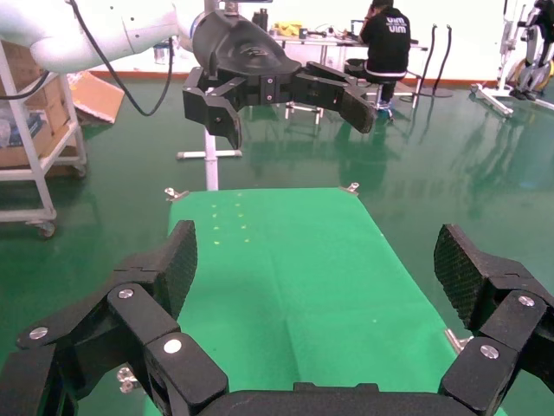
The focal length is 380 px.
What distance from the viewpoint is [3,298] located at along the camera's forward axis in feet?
6.574

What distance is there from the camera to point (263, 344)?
2.520ft

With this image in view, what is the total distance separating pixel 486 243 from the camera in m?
2.478

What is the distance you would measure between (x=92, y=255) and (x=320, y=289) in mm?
1827

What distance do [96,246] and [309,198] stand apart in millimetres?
1648

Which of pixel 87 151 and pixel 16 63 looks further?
pixel 87 151

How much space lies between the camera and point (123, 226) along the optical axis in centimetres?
251.5

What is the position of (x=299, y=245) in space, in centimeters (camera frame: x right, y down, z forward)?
(6.2, 10.5, 104.8)

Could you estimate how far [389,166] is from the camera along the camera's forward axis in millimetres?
3451

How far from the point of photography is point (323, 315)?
2.716 ft

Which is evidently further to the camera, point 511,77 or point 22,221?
point 511,77

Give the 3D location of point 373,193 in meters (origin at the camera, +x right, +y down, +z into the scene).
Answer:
(0.787, -0.116, 3.045)

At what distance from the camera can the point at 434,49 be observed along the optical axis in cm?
492.4

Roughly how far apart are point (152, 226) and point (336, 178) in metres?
1.584

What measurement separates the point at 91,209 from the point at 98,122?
1.789 m

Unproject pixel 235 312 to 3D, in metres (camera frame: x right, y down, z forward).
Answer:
(-0.093, 0.233, 0.846)

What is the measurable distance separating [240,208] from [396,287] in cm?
55.4

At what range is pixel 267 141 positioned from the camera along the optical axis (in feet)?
13.109

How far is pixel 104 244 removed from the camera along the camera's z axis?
235.7cm

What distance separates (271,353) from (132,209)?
2.193 metres

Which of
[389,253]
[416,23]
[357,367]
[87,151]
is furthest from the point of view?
[416,23]

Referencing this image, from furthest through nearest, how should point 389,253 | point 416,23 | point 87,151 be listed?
point 416,23, point 87,151, point 389,253

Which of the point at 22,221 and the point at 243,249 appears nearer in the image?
the point at 243,249
